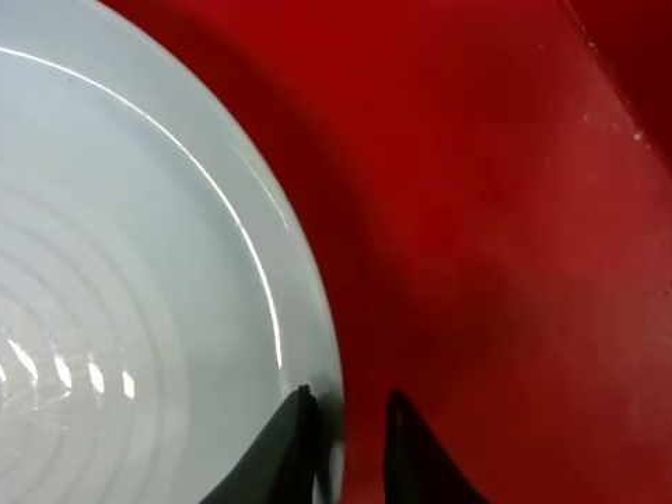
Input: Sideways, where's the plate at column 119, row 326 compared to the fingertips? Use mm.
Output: Something like 57 mm left.
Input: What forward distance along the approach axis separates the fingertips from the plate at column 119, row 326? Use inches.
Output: About 0.9 in along the axis.
